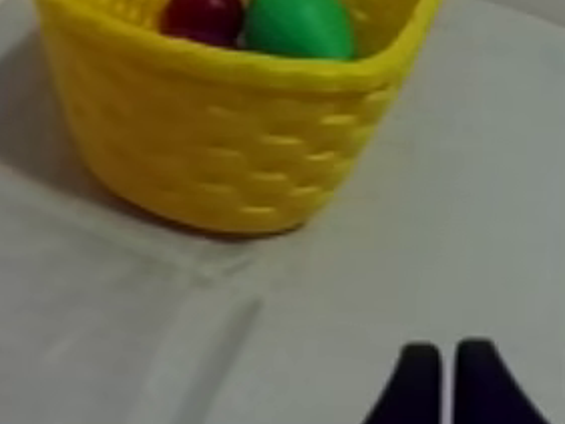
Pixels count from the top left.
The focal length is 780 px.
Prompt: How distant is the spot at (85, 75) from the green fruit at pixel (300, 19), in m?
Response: 0.163 metres.

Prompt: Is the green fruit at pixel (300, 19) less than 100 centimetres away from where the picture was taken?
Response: Yes.

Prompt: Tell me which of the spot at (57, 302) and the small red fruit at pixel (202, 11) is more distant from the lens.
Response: The small red fruit at pixel (202, 11).

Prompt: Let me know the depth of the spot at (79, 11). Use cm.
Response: 30.1 centimetres.

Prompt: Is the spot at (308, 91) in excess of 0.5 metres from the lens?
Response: No.

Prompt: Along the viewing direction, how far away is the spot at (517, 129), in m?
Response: 0.494 metres.

